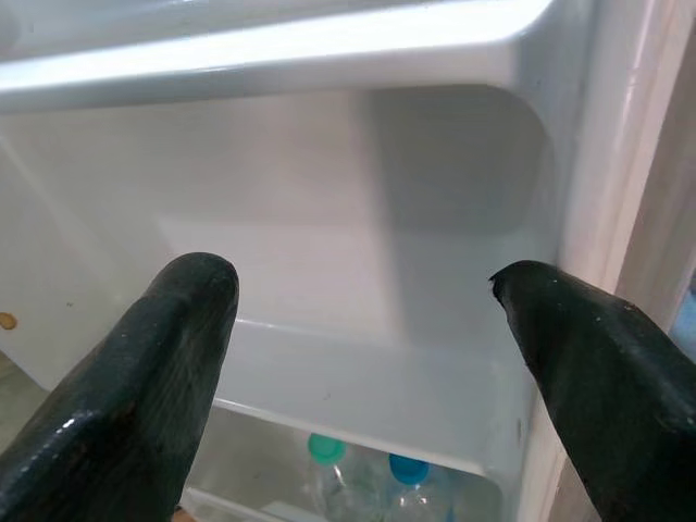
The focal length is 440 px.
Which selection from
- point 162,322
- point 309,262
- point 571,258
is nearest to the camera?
point 162,322

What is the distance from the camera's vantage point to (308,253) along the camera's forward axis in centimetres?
25.4

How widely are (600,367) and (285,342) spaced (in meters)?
0.255

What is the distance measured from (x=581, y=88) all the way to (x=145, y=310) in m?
0.086

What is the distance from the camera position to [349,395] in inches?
10.74

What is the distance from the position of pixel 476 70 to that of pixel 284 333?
24.6cm

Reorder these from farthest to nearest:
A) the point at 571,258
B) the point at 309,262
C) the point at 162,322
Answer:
1. the point at 309,262
2. the point at 571,258
3. the point at 162,322

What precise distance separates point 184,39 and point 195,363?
3.94 inches

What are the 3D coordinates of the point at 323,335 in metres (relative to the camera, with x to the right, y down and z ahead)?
(-0.017, 0.054, 0.298)

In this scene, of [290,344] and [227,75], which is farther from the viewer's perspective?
[290,344]

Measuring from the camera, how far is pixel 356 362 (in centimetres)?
28.6

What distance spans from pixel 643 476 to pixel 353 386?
22.4 cm

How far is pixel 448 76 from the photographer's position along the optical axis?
95 mm

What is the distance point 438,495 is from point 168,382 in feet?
1.139

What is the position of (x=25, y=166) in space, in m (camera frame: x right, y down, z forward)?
(-0.230, -0.063, 0.314)

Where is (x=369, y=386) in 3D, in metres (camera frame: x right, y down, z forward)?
(0.013, 0.081, 0.273)

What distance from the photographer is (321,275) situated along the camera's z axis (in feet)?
0.858

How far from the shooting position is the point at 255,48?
0.115m

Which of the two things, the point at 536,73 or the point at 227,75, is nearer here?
the point at 536,73

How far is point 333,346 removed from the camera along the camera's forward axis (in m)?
0.296

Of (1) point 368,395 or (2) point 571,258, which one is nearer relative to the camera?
(2) point 571,258

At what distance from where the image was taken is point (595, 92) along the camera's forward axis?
0.253 feet

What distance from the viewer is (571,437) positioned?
0.077 m
